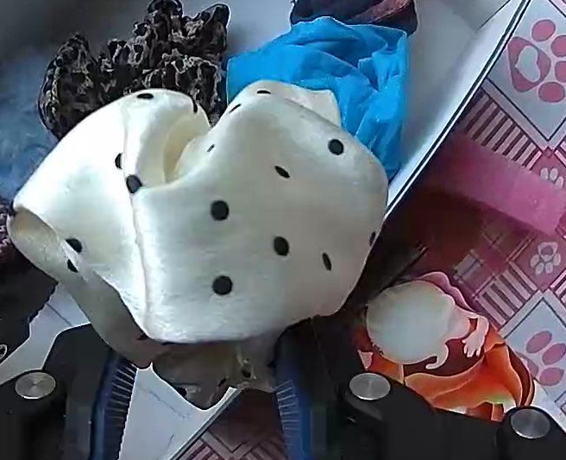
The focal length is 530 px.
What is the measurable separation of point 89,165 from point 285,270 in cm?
3.6

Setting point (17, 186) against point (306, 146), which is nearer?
point (306, 146)

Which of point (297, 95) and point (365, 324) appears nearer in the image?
point (297, 95)

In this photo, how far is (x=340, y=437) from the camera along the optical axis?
0.252ft

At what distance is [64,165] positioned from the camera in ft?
0.274

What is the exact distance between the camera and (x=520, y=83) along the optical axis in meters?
0.265

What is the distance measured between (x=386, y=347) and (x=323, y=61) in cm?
12.2

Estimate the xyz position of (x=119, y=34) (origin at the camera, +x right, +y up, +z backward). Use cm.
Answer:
(-9.2, 10.9, -27.6)

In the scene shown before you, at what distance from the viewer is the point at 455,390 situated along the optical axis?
0.730 ft

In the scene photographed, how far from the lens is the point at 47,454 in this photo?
0.219ft

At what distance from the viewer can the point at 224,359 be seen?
102mm

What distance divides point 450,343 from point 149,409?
166mm

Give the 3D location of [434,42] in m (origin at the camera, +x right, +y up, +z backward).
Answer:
(0.083, 0.096, -0.264)

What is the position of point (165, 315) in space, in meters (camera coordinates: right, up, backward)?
(-0.017, -0.013, -0.077)

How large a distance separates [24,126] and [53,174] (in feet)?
0.621

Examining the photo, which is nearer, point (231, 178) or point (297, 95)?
point (231, 178)

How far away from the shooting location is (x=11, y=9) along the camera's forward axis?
220 millimetres

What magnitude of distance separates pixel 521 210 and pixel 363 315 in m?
0.087

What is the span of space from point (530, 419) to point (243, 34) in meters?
0.246

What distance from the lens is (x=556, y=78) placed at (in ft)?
0.858

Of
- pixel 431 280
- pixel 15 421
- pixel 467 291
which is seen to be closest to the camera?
pixel 15 421

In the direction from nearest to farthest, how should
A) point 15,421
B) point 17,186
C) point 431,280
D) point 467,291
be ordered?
1. point 15,421
2. point 431,280
3. point 17,186
4. point 467,291

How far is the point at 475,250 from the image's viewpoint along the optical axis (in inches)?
10.93
